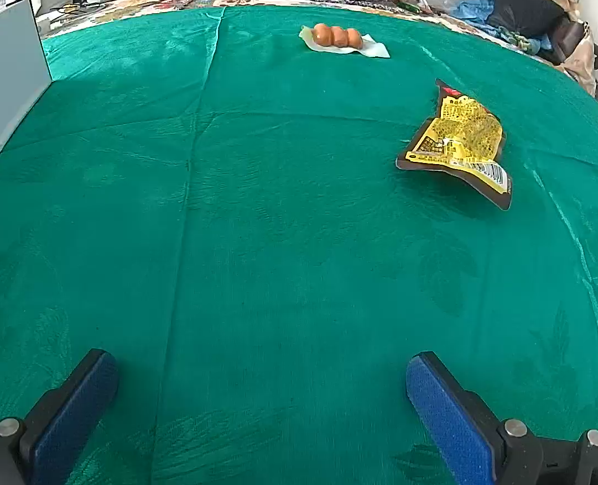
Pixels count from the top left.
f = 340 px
Between the spot at [440, 63] and the spot at [202, 118], the one more in the foreground is the spot at [202, 118].
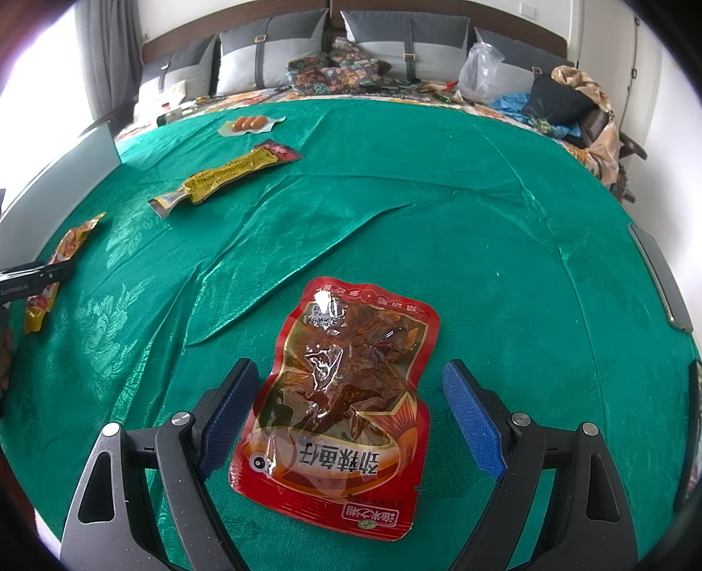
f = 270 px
Between the spot at [370, 454] and the spot at [313, 354], the one more in the foreground is the spot at [370, 454].
